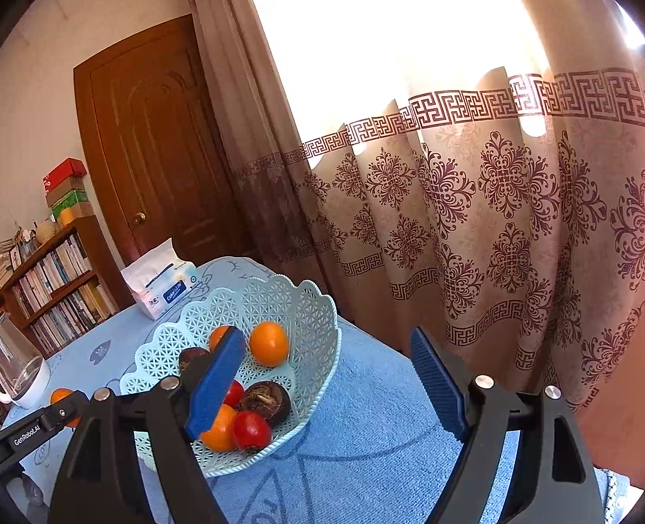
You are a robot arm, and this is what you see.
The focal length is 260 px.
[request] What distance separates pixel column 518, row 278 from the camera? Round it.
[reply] About 40 cm
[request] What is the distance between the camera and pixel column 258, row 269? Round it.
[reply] About 46 cm
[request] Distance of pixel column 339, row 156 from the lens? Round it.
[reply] About 71 cm
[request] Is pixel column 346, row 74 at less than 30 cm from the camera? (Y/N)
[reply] N
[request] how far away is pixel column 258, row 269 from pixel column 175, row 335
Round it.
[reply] About 23 cm
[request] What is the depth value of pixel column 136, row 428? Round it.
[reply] About 5 cm
